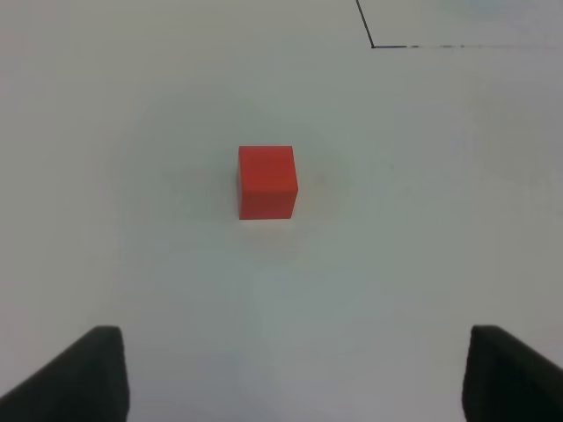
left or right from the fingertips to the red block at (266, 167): left
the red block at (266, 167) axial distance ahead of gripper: 25.9 centimeters
